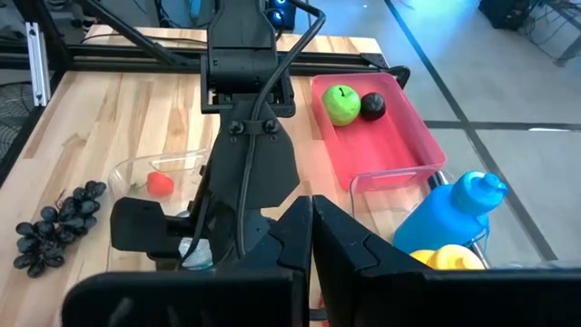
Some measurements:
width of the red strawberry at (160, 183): 4.0 cm
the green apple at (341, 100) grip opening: 7.2 cm
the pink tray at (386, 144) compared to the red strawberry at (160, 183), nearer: the red strawberry
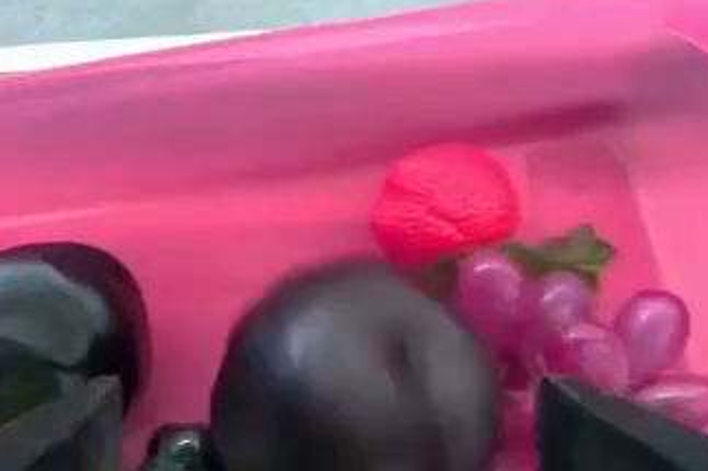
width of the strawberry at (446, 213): 3.9 cm
